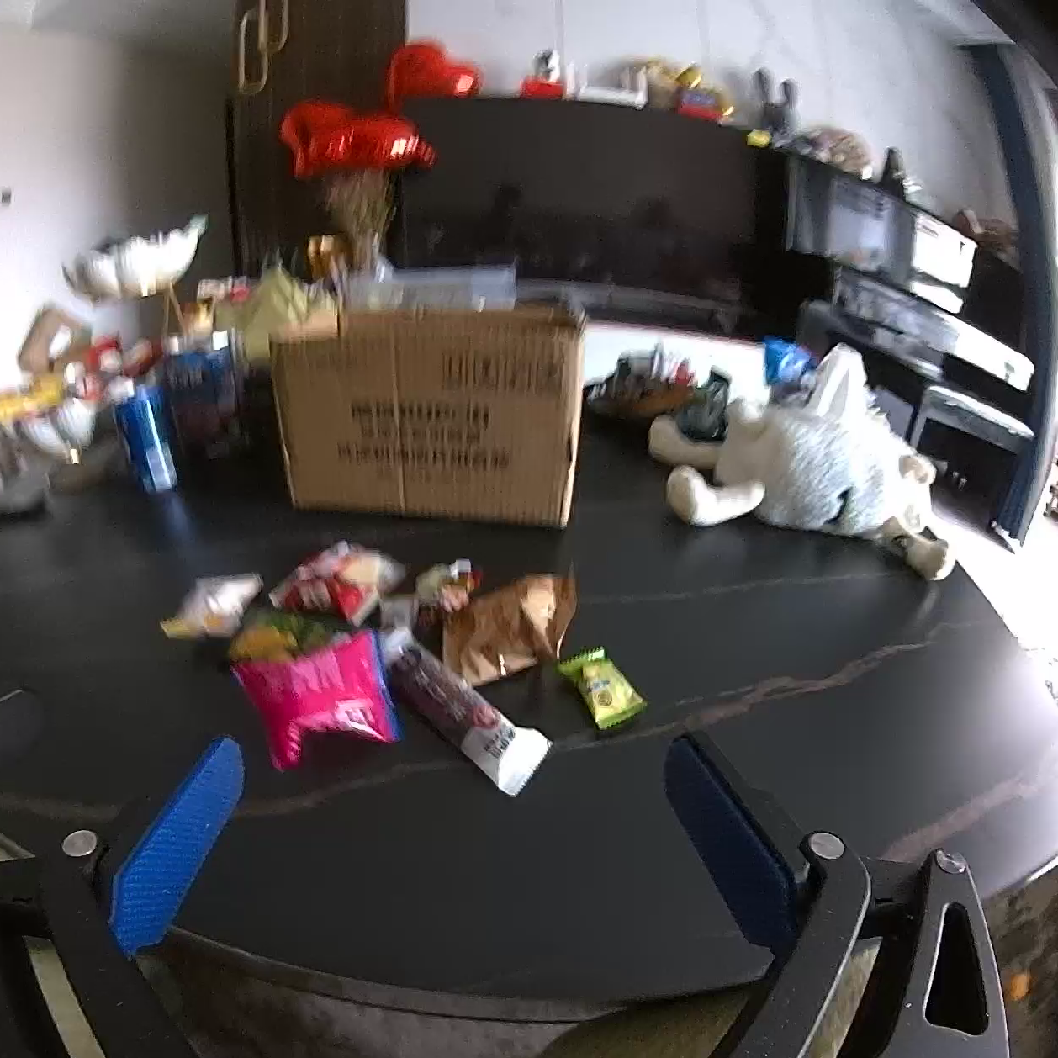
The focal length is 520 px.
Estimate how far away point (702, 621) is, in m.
0.31
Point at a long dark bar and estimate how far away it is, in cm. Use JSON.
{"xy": [465, 711], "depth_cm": 24.5}
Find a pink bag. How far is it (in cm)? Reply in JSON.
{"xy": [320, 695], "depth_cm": 23.8}
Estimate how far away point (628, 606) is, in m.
0.33
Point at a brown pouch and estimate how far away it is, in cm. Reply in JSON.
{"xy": [514, 627], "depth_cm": 27.0}
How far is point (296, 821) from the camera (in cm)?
21.3
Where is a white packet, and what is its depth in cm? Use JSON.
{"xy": [215, 604], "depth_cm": 29.8}
